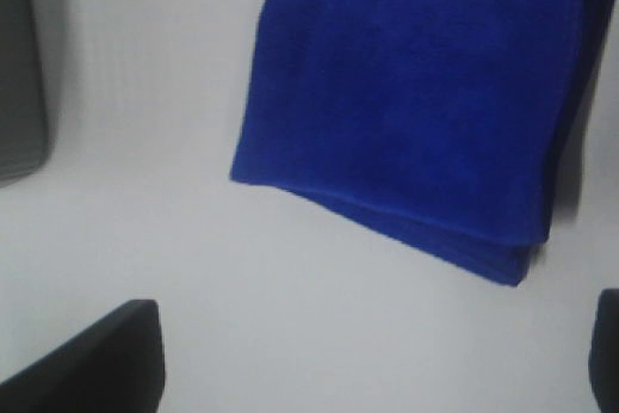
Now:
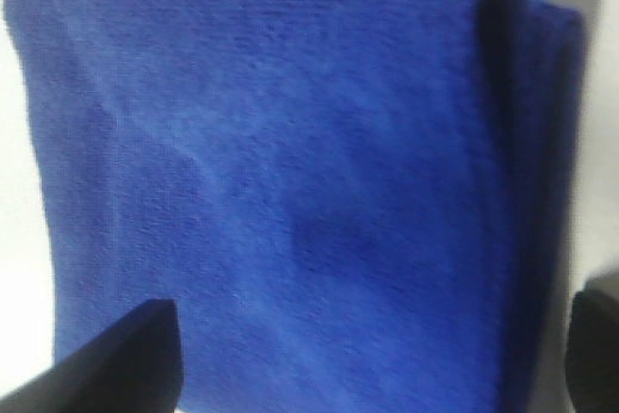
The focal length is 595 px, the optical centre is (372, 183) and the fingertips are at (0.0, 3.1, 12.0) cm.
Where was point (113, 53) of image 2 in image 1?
out of view
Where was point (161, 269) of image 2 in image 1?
[337, 98]
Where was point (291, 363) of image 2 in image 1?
[420, 150]
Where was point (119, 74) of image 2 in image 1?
out of view
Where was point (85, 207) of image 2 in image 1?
[288, 61]
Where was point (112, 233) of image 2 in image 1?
[305, 77]
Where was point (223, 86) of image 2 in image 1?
out of view
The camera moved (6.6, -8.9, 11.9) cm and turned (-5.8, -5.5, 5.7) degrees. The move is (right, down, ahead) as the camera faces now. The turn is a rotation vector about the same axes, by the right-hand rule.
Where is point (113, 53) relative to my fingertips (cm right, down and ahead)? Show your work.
In image 1: out of view, so can't triangulate
Depth ≈ 13.2 cm
Right of the camera = (x - centre x) · depth / focal length = (113 - 372) · 13.2 / 595 = -5.7 cm
Down from the camera = (y - centre y) · depth / focal length = (53 - 183) · 13.2 / 595 = -2.9 cm
From the fingertips = (right, down, depth) - fingertips = (-5.7, -2.9, 13.2) - (0.0, 3.1, 12.0) = (-5.7, -6.0, 1.2) cm
Would the fingertips close on that exact spot? no
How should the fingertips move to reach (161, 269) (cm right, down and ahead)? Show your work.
In image 1: (337, 98)
Lens distortion: small
Corrected for the turn = (337, 98) rotated by (5.8, 5.5, -5.7) degrees = (383, 37)
Parallax in y = 37 - 269 = -232 px
Pixels from centre = 37 - 183 = -146 px
Depth = (focal length · move down - pixels from centre · move ahead) / parallax = (595 · (-8.9) - (-146) · 11.9) / (-232) = (-5295.5 - (-1737.4)) / (-232) = -3558.1 / (-232) = 15.3 cm
Right of the camera = (x - centre x) · depth / focal length = (161 - 372) · 15.3 / 595 = -5.4 cm
Down from the camera = (y - centre y) · depth / focal length = (269 - 183) · 15.3 / 595 = 2.2 cm
From the fingertips = (right, down, depth) - fingertips = (-5.4, 2.2, 15.3) - (0.0, 3.1, 12.0) = (-5.4, -0.9, 3.3) cm
Would the fingertips close on that exact spot? no
